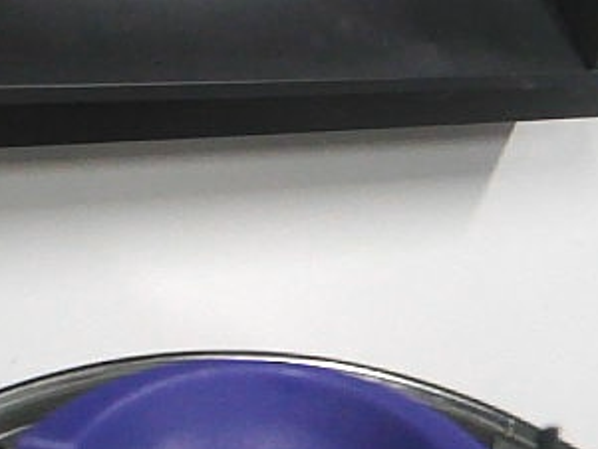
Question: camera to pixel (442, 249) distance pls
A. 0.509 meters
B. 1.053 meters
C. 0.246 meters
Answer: A

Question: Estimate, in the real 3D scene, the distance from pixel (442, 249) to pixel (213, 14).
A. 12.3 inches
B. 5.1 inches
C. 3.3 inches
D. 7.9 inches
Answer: D

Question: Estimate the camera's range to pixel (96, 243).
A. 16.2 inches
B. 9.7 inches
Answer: A

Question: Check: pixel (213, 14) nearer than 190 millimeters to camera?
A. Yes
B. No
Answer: B

